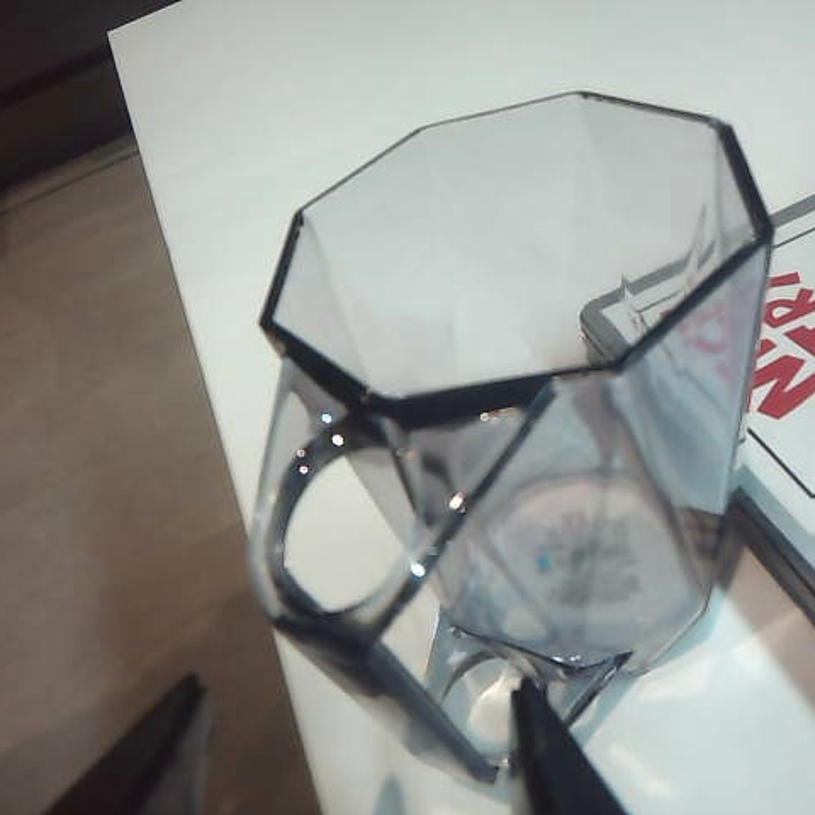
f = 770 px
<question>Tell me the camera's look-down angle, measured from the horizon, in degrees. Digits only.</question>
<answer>43</answer>
